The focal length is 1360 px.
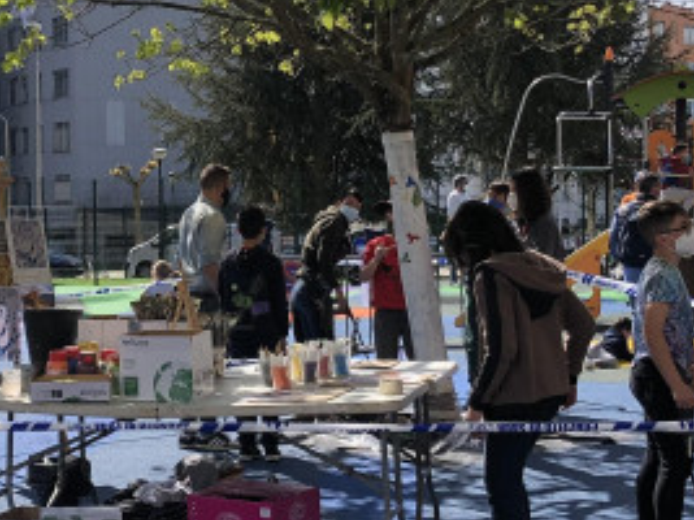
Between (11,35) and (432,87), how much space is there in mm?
28217

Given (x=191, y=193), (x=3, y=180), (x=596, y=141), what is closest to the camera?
(x=3, y=180)

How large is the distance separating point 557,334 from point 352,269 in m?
10.4

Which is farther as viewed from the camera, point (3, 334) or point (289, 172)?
point (289, 172)

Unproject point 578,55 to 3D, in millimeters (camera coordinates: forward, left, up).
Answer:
(38090, -6304, 5642)

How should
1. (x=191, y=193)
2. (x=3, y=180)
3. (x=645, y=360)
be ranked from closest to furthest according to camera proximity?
(x=645, y=360) → (x=3, y=180) → (x=191, y=193)

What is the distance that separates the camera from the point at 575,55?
3808 cm

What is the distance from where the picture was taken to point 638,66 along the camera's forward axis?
130 ft

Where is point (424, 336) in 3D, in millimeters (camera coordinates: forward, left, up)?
(10213, -561, -560)

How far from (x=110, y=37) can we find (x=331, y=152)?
21.5 metres

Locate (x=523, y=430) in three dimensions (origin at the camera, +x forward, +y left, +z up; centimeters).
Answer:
(627, -78, -76)

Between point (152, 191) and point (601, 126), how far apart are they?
78.9ft

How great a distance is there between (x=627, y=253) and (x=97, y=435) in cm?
778

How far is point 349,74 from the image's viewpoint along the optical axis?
10628 mm

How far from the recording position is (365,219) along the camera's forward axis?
1548 inches

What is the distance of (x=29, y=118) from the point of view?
61534 mm

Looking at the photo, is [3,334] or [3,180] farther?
[3,180]

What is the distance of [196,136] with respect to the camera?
40263 mm

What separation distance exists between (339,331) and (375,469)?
8818mm

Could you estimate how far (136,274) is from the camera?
33.2 metres

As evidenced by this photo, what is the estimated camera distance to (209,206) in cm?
1011

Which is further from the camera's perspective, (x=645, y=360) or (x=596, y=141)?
(x=596, y=141)

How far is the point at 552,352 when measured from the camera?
664 cm
